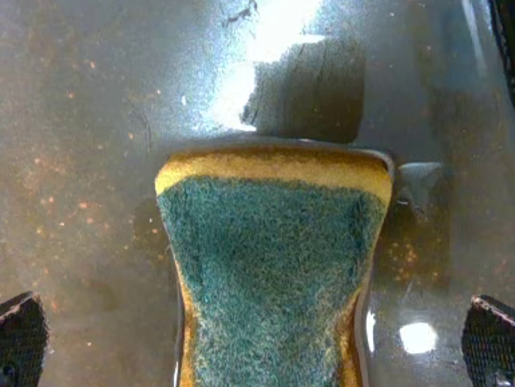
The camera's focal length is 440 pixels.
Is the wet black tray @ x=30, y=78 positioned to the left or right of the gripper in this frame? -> left
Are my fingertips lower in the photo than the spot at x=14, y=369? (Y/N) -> N
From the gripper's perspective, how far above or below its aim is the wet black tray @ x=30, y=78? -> 1.6 in up
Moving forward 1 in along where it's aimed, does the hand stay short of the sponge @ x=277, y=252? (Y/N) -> N
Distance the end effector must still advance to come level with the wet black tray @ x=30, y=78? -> 2.0 in
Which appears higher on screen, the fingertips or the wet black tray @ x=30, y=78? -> the wet black tray @ x=30, y=78
